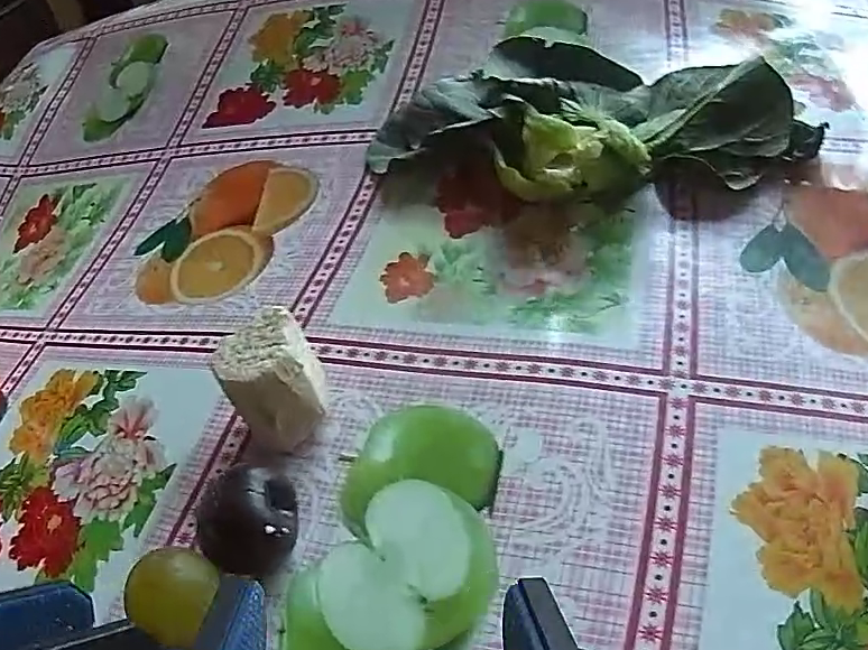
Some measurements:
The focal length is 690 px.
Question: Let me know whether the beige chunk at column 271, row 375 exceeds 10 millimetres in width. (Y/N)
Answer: Y.

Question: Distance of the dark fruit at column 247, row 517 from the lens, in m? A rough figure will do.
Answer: 0.16 metres from the camera.

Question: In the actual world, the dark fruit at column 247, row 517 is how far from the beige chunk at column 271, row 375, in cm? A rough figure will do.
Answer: Around 4 centimetres.

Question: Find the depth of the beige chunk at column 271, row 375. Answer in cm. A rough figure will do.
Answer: The camera is 18 centimetres from the beige chunk at column 271, row 375.

